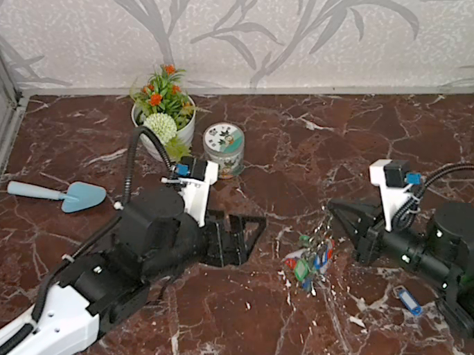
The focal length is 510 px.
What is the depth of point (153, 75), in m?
1.044
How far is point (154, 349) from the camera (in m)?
0.853
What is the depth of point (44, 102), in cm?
122.8
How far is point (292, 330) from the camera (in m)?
0.879
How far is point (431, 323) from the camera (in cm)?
88.1
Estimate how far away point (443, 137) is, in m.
1.169
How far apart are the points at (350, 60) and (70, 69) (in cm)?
67.8
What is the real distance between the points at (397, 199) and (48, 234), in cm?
66.7
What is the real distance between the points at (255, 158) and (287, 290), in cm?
30.8
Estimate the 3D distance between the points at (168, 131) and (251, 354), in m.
0.423
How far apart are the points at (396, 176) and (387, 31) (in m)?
0.600
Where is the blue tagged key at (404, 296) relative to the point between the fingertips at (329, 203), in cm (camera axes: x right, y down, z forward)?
15.8, 18.3, 13.2
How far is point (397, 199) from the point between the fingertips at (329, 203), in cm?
12.1
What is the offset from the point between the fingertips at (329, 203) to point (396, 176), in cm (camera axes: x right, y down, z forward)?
6.7, -5.1, -11.3
